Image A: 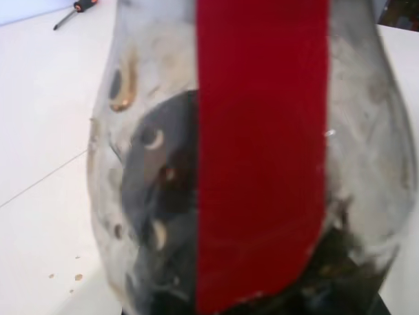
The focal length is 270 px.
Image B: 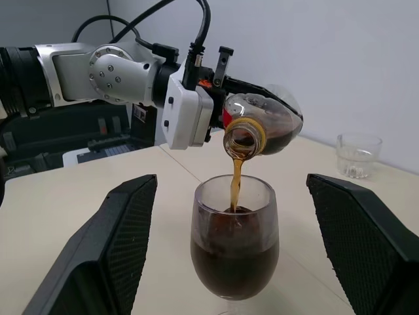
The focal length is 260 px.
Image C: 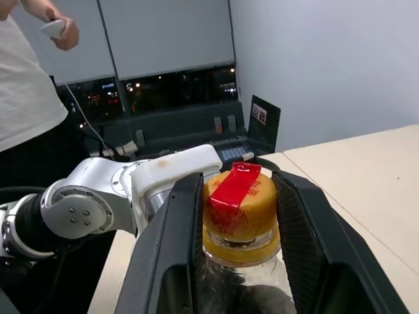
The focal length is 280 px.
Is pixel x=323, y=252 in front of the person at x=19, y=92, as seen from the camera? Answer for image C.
Yes.
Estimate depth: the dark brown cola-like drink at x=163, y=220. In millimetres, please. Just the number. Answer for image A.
165
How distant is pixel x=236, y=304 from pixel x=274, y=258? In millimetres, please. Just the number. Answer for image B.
135
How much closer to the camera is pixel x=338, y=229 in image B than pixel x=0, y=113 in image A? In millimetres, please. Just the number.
233
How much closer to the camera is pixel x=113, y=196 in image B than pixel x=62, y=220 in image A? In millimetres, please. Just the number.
142
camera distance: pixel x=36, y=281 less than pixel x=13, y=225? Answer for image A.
Yes.
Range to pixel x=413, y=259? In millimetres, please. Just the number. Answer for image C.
331
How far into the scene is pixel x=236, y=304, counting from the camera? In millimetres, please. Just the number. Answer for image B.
288
